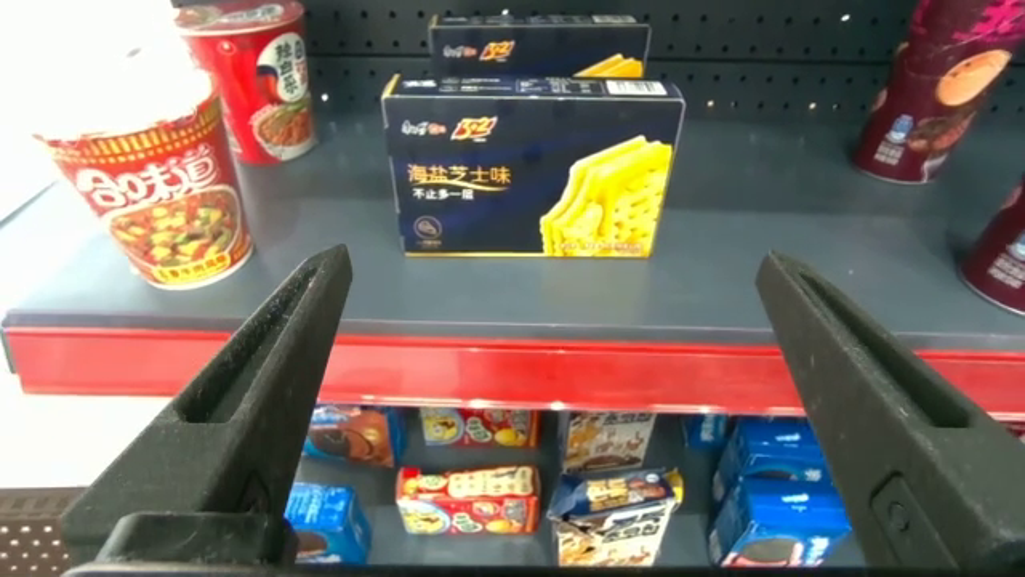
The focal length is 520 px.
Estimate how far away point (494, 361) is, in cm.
28.6
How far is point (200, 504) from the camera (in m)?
0.065
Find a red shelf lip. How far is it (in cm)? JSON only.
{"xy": [414, 371], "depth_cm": 29.1}
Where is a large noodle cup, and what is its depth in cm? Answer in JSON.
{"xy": [151, 175], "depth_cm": 25.7}
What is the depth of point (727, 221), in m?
0.364
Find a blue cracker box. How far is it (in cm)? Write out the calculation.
Pixel: (532, 157)
Opposite edges: (392, 165), (670, 170)
Apparent span = √((670 - 392)² + (170 - 165)²) = 278 px
Physical span ≈ 15.7 cm
Distance from the camera = focal length · physical span / apparent span = 520 · 15.7 / 278 = 29.4 cm
